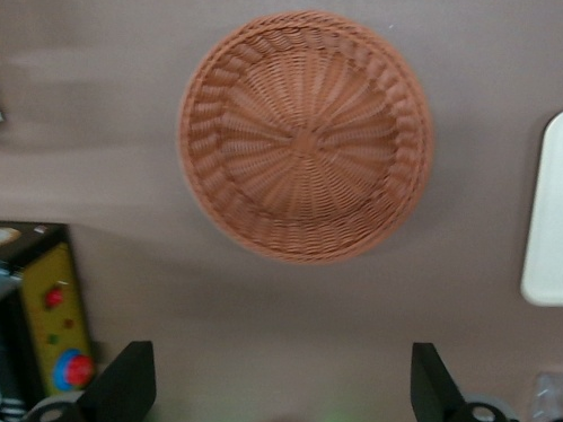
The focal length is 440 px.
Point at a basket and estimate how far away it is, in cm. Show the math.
Pixel: (307, 135)
Endpoints: (215, 47), (396, 227)
Span in pixels = sqrt((396 - 215)^2 + (227 - 47)^2) = 255 px
True span ≈ 28.7 cm
Depth = focal length * true span / span in pixels = 440 * 28.7 / 255 = 49.5 cm
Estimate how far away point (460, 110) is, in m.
0.525
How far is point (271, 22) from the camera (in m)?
0.455
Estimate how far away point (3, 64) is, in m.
0.549
